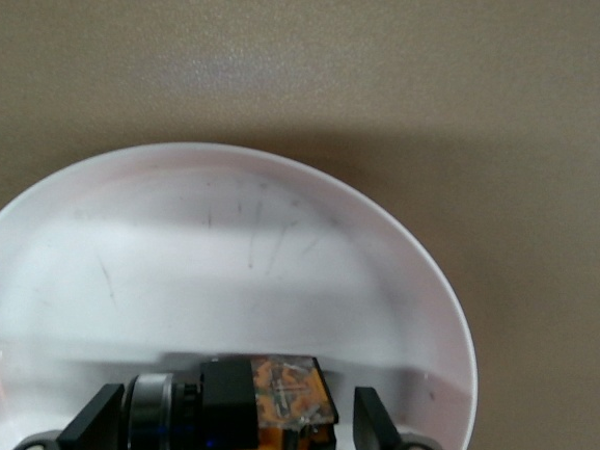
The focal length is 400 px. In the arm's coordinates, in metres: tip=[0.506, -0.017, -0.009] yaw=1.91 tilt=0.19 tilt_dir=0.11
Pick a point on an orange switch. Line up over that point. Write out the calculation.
Orange switch: pixel (247, 421)
Spot straight below the gripper: (244, 397)
Gap right in the image ≈ 0.006 m
Gap up in the image ≈ 0.020 m, ignoring height (the point only appears below the landing spot because of the viewpoint)
Image right, in the arm's axes = (cos(yaw), sin(yaw)) = (cos(1.91), sin(1.91)) = (-0.333, 0.943)
Image up, in the arm's axes = (-sin(yaw), cos(yaw)) = (-0.943, -0.333)
Move = gap right × image right + gap up × image up = 0.006 × (-0.333, 0.943) + 0.020 × (-0.943, -0.333) = (-0.021, -0.001) m
New position = tip + move = (0.506, -0.017) + (-0.021, -0.001) = (0.485, -0.018) m
Length of the move = √((-0.021)² + (-0.001)²) = 0.021 m
Lined up before the move (within 0.02 m)? 0.021 ≥ 0.02, so no
